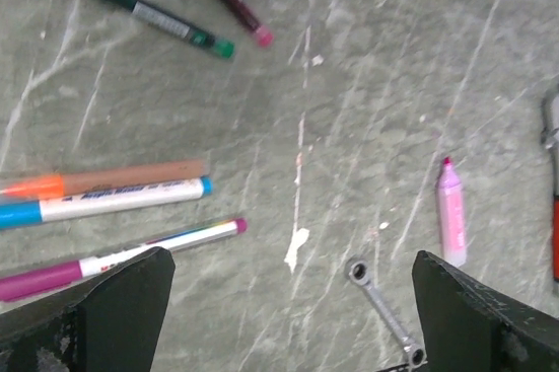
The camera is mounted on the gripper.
A guess about which side of the orange marker near (x=88, y=180) the pink highlighter near (x=451, y=214) is on turned out incorrect. Which side was guessed, left or right?
Left.
To bring the camera into contact with one of the orange marker near (x=88, y=180) or the pink highlighter near (x=451, y=214), which needs more travel?
The pink highlighter.
If the orange marker near (x=88, y=180) were shoved straight toward the pink highlighter near (x=451, y=214), which way would it slide in the camera's view, left or right?
Right.
In a depth visualization where nearer surfaces are drawn brighter, which would appear darker, the orange marker near (x=88, y=180) or the pink highlighter near (x=451, y=214)?
The pink highlighter.
